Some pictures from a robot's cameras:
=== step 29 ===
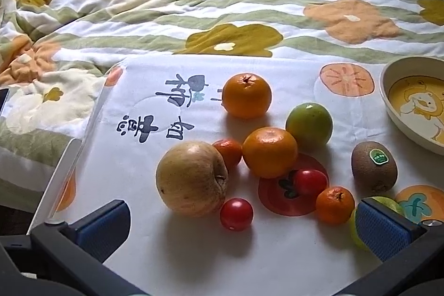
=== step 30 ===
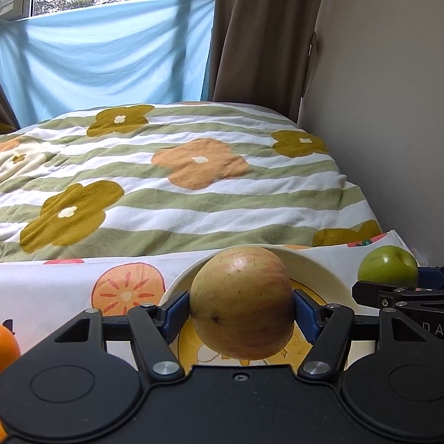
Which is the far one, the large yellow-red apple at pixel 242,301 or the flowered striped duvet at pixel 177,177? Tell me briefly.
That would be the flowered striped duvet.
